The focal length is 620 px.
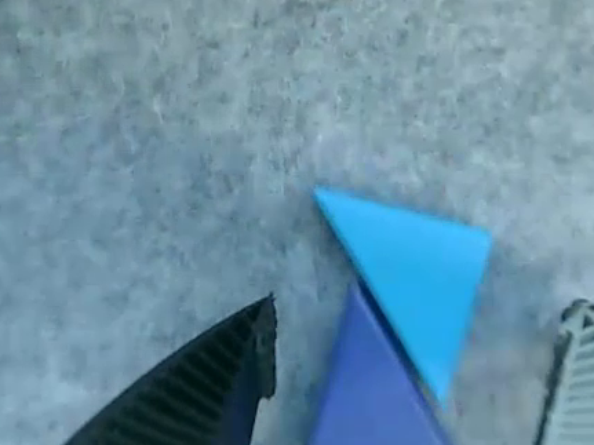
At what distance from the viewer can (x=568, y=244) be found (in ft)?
0.374

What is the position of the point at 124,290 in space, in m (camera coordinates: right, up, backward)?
(-0.034, -0.013, -0.123)

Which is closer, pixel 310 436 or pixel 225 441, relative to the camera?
pixel 225 441

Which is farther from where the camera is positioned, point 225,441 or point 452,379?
point 452,379

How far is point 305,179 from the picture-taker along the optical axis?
0.116m

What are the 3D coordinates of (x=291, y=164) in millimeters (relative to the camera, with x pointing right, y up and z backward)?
(-1, 11, -116)

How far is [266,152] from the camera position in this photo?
0.116 m

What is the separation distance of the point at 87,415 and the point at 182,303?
3.1 centimetres

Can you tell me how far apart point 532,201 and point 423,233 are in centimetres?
2.3

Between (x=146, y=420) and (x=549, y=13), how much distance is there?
95 millimetres

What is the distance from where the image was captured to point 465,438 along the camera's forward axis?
12.2cm

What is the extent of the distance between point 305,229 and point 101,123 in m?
0.043

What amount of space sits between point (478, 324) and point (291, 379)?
0.124 ft

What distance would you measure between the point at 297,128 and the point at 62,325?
0.061 m

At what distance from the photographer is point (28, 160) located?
12.1cm

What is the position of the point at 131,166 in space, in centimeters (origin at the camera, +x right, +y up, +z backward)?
(-3.1, 1.1, -11.9)

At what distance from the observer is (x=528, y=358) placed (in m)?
0.118

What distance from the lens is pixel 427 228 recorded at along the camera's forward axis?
4.21 inches

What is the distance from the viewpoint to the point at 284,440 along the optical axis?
0.409 feet

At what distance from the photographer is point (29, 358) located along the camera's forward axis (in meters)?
0.127
